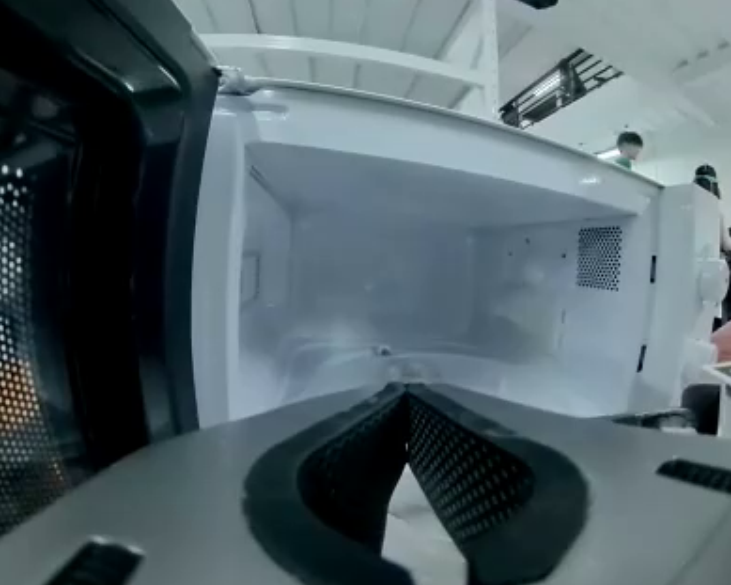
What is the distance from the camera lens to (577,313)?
224 millimetres

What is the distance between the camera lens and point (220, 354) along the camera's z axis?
124 millimetres

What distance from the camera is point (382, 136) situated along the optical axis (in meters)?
0.12

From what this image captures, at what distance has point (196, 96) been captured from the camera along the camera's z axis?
8.2cm

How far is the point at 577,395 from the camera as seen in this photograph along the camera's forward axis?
0.22 m

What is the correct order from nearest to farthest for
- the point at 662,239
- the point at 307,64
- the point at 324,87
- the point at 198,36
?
1. the point at 198,36
2. the point at 324,87
3. the point at 662,239
4. the point at 307,64

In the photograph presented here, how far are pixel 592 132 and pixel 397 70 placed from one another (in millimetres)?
4213

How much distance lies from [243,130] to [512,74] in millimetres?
4740

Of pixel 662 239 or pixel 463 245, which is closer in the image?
pixel 662 239

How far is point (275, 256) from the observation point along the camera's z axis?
335 mm

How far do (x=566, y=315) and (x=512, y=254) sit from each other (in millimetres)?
111

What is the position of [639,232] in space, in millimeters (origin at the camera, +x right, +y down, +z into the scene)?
(218, -41, 161)

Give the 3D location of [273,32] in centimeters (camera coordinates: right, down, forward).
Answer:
(-49.4, -122.5, 101.7)

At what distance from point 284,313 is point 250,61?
893 millimetres

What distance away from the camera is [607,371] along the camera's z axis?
0.19 metres

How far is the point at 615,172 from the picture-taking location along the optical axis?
146mm

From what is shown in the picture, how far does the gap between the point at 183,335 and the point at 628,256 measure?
29.1 centimetres

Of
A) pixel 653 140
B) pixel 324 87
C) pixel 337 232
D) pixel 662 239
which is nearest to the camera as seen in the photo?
pixel 324 87

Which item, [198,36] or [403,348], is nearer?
[198,36]

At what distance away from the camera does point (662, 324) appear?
16.6cm

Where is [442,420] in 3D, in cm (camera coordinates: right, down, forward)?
(2.3, 4.1, 8.5)

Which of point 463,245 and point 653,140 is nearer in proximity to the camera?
point 463,245

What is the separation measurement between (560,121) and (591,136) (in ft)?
1.94
